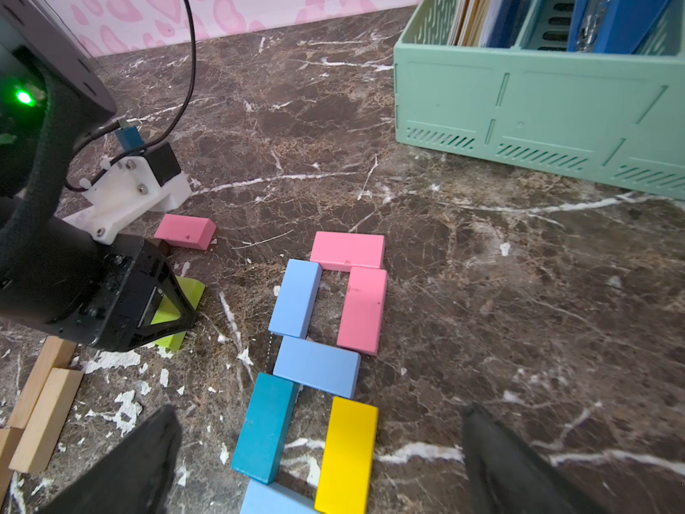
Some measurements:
Q: I'd like the distance from the camera to the teal block located at (265, 427). (Unit: centimeters)
A: ~19.7 cm
Q: Less than 30 cm from the camera: is that where the point at (551, 221) is? Write 1 for yes and 0 for no.
A: 1
Q: In the actual world, the yellow block located at (346, 455) is how far from the point at (333, 213) (centimeters)?
A: ~18.6 cm
Q: What is the distance between the camera and the loose pink block located at (186, 230) (centimeters)?
A: ~28.9 cm
Q: Along the viewing direction, how far away is the point at (240, 112) (centimeters)?
A: ~38.1 cm
Q: I'd like to know which is nearer the camera: the point at (155, 261) or the point at (174, 342).
A: the point at (155, 261)
